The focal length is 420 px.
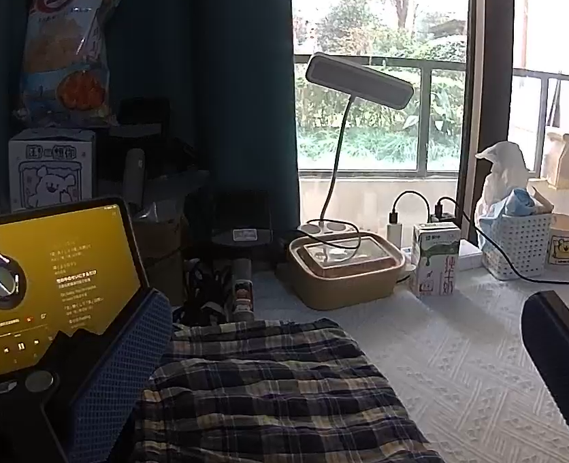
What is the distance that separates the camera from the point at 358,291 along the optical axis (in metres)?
0.560

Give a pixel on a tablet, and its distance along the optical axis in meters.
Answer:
(37, 281), 0.395 meters

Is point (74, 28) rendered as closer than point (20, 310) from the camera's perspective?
No

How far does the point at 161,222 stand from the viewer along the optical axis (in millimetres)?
500

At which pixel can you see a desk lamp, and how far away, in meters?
[357, 84], 0.527 meters

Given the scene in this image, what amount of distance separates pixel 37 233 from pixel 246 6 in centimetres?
38.1

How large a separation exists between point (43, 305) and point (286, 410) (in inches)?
11.03

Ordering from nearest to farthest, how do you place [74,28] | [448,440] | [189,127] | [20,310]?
1. [448,440]
2. [20,310]
3. [74,28]
4. [189,127]

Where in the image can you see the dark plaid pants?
(276, 445)

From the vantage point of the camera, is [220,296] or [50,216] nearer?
[50,216]

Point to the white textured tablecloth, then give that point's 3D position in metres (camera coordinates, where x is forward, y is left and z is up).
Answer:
(486, 404), at (0.366, -0.198, -0.186)

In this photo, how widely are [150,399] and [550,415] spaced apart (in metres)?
0.375

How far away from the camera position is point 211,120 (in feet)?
1.899

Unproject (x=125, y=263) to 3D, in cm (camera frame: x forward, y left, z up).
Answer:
(46.6, 18.8, -4.1)

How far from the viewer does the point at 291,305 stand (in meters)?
0.578

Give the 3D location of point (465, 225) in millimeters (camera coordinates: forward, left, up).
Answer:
(724, -334, 6)

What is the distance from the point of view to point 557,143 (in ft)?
6.421

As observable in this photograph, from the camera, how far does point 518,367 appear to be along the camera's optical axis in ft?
1.352

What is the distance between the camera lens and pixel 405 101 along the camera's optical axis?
1.777ft

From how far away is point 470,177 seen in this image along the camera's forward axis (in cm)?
70.0
